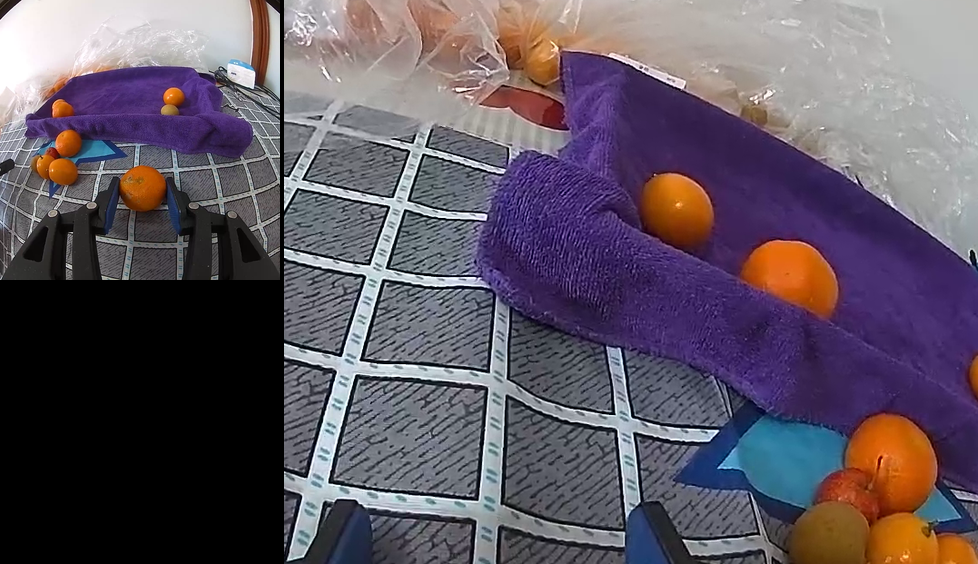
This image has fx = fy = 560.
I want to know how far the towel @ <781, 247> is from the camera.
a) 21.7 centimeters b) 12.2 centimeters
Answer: a
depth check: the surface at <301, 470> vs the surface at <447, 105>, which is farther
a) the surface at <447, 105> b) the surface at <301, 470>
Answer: a
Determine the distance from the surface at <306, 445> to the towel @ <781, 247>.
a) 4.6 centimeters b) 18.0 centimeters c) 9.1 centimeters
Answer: b
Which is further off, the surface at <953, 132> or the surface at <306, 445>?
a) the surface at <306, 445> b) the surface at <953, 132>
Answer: b
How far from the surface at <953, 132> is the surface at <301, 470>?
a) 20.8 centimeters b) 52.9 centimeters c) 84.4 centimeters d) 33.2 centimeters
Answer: b
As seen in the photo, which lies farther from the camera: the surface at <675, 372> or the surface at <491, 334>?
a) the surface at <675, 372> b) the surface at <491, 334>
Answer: a
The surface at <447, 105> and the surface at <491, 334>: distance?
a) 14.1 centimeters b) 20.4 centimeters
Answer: a
